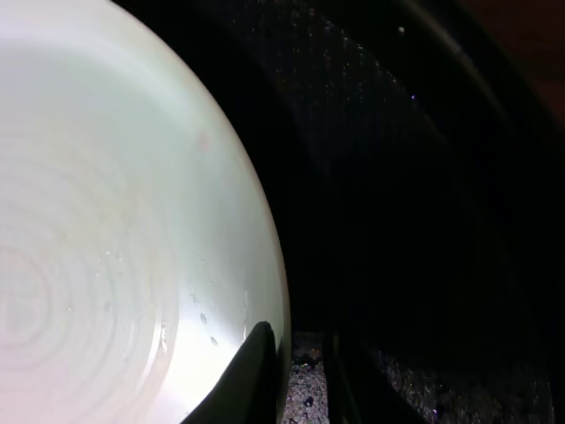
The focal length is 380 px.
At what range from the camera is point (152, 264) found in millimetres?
111

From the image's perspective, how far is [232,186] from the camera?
0.105 m

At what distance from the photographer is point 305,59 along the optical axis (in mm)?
106

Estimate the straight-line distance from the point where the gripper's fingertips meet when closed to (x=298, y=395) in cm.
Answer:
2.6

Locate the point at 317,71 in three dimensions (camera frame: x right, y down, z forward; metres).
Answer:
(0.010, -0.039, 0.106)

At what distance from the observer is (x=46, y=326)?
0.387 feet

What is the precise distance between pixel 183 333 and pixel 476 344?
82 mm

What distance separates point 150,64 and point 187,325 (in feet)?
0.247

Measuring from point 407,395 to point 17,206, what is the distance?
128 mm

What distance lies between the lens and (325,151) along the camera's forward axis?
107mm

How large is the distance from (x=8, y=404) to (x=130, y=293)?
5.6cm

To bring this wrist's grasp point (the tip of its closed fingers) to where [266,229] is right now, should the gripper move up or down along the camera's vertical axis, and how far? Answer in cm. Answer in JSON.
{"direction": "up", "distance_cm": 3.0}

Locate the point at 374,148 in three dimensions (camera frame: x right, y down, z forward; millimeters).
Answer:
(25, -17, 104)

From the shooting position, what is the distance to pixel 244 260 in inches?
4.18

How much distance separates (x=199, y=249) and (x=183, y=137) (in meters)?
0.032

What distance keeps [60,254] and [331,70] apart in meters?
0.096

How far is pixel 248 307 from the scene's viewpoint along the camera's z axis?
0.351 feet

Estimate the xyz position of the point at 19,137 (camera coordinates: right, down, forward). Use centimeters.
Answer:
(-7.9, -2.2, 11.5)

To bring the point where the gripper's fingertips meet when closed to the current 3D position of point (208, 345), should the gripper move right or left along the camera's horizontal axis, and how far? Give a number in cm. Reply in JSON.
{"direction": "left", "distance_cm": 2.3}

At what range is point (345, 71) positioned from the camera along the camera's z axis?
0.342ft

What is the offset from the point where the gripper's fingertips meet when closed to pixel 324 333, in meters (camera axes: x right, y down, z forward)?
(0.010, 0.001, 0.015)

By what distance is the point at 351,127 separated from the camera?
0.105 m
